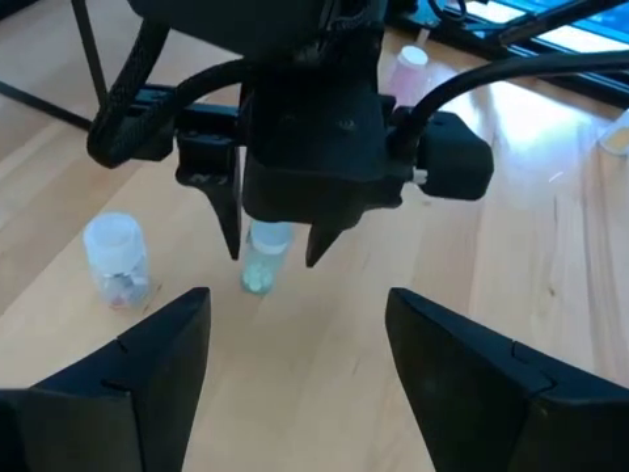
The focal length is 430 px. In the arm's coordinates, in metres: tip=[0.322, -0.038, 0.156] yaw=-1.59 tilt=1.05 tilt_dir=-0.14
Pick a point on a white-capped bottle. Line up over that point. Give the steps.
White-capped bottle: pixel (117, 260)
Where the gripper would land: (219, 459)
Offset right in the image ≈ -0.070 m
Offset up in the image ≈ 0.087 m
Image right, in the arm's axes = (cos(yaw), sin(yaw)) = (cos(-1.59), sin(-1.59)) = (-0.019, -1.000)
Image up, in the arm's axes = (-sin(yaw), cos(yaw)) = (1.000, -0.019)
Move = offset right × image right + offset up × image up = -0.070 × (-0.019, -1.000) + 0.087 × (1.000, -0.019) = (0.088, 0.068) m
New position = tip + move = (0.322, -0.038) + (0.088, 0.068) = (0.410, 0.030) m
Length of the move = √(0.088² + 0.068²) = 0.111 m
Already lined up (within 0.02 m)? 0.111 ≥ 0.02, so no
